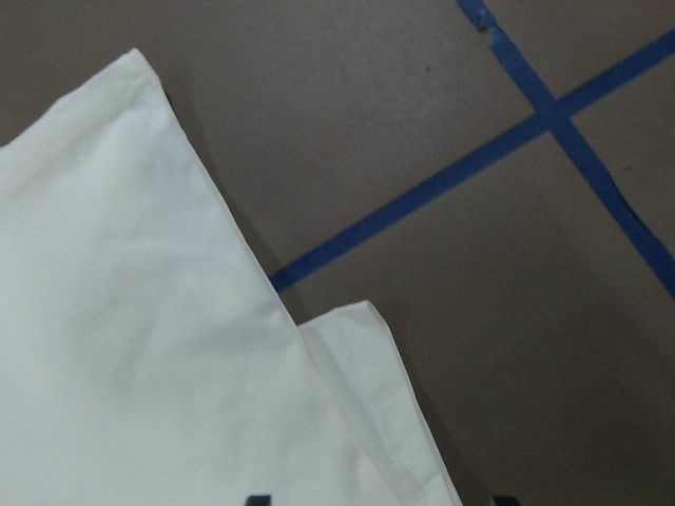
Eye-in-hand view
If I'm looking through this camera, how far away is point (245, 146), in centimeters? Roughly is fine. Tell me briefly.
The depth of point (245, 146) is 25cm.
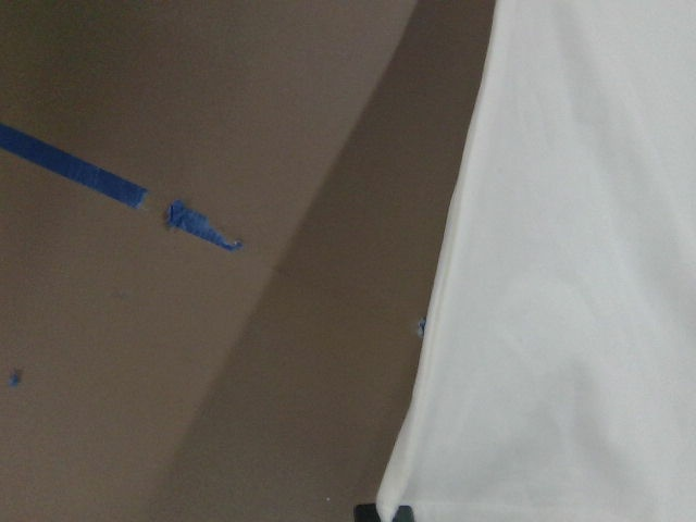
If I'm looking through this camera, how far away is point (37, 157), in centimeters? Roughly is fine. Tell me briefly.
The depth of point (37, 157) is 22cm.
